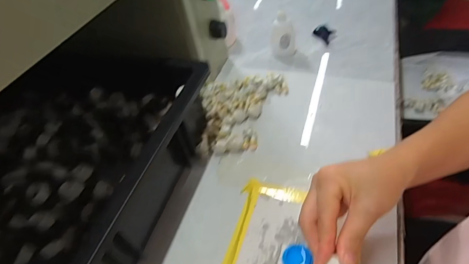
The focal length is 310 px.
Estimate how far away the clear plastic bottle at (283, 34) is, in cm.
54.6
